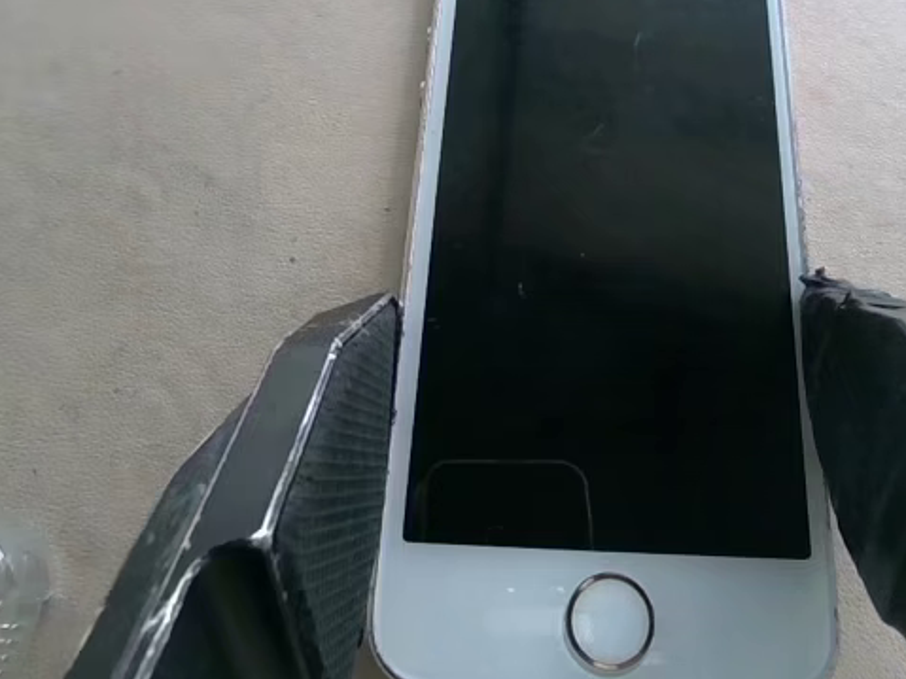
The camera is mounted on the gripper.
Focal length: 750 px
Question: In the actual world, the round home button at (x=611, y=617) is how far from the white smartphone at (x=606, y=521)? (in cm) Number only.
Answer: 1.1

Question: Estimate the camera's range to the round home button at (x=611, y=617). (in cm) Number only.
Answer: 8.5

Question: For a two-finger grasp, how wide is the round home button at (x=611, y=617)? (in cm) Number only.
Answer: 1.0

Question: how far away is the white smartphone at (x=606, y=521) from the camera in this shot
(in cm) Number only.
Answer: 9.0

